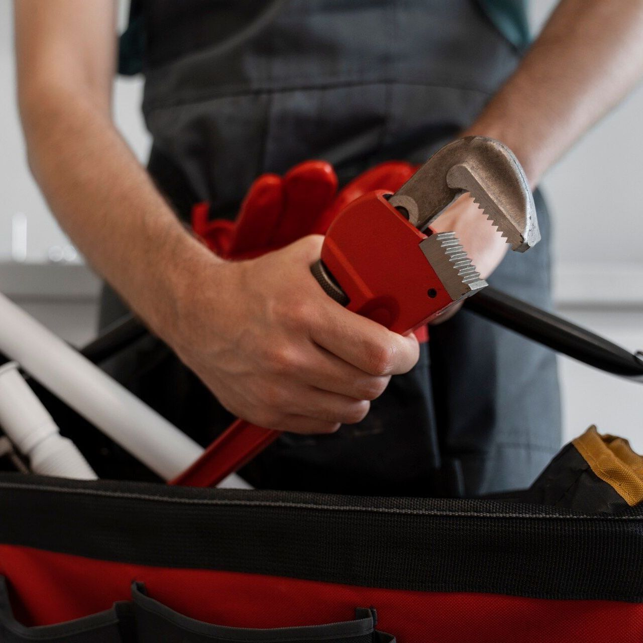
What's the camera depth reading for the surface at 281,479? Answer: Maybe 740 millimeters.
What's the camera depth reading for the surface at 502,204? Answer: Maybe 466 millimeters.
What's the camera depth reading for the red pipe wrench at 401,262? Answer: Maybe 506 millimeters.
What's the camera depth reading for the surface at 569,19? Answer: Maybe 709 millimeters.
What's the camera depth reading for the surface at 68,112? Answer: Maybe 726 millimeters.
